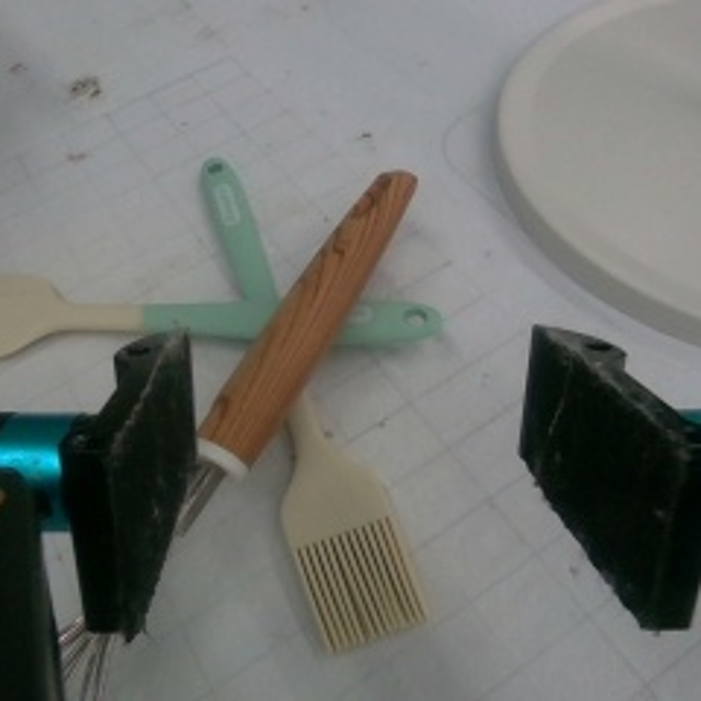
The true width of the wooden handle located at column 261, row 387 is 1.8 centimeters.
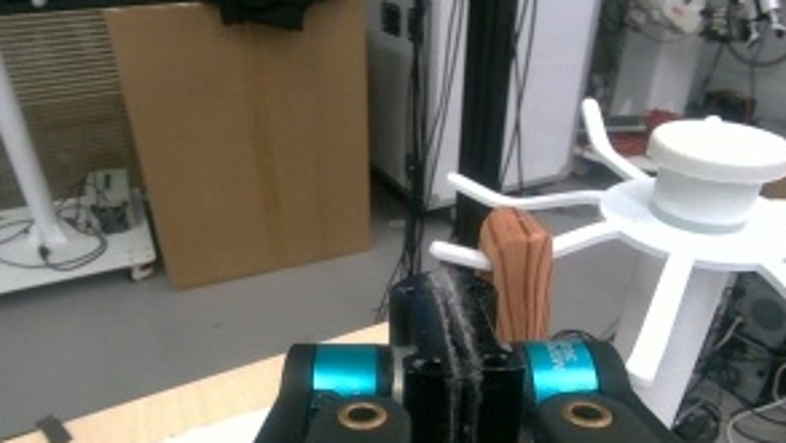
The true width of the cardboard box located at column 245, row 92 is 70.8 centimeters.
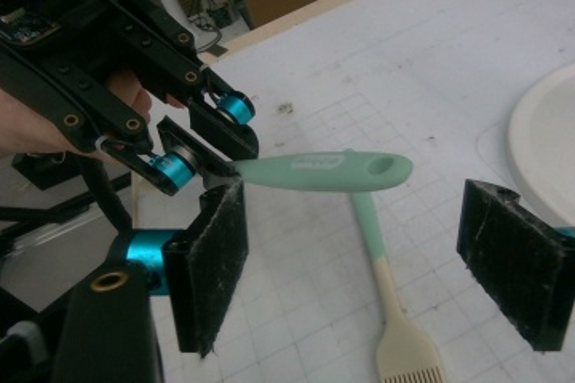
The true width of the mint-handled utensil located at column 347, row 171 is 1.3 centimeters.
